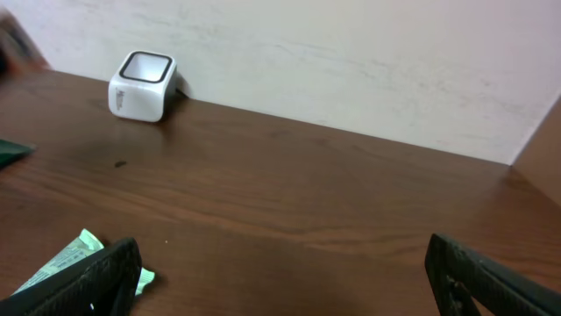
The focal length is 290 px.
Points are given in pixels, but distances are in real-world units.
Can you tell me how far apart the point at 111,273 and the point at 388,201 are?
1.363ft

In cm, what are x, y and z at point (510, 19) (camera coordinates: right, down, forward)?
(42.2, -24.8, 51.1)

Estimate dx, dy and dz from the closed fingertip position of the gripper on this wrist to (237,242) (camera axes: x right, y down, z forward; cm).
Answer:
(-4.3, 5.7, 21.1)

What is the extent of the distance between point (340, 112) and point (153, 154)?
0.383 m

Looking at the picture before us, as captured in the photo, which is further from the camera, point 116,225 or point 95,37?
point 95,37

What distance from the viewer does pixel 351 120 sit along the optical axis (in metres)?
0.617

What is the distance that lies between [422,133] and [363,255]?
0.406 meters

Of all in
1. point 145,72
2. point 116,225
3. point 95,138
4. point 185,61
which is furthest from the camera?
point 185,61

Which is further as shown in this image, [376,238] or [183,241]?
[376,238]

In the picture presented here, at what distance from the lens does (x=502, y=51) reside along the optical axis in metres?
0.536

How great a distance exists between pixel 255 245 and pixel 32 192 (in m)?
0.249

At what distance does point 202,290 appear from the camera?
9.94 inches

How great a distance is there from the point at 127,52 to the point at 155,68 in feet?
0.409

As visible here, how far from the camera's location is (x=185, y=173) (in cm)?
38.9

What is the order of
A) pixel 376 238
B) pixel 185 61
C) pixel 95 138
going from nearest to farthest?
pixel 376 238 → pixel 95 138 → pixel 185 61

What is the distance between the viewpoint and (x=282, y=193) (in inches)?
15.57

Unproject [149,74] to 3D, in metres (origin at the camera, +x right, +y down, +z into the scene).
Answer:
(-0.221, -0.142, 0.487)

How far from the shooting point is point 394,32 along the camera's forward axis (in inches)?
20.74

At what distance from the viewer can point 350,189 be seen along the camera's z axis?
1.440ft

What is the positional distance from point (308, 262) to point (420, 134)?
459 millimetres

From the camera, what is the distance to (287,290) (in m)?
0.270

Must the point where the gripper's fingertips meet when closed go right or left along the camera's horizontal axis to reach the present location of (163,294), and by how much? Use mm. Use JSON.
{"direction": "left", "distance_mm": 98}

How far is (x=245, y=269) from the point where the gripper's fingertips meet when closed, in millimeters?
203

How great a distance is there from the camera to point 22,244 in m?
0.255

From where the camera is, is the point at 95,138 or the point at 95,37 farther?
the point at 95,37

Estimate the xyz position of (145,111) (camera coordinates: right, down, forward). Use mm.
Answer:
(-220, -76, 473)

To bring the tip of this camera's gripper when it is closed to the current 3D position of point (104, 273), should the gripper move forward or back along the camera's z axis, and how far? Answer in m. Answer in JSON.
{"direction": "back", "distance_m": 0.019}
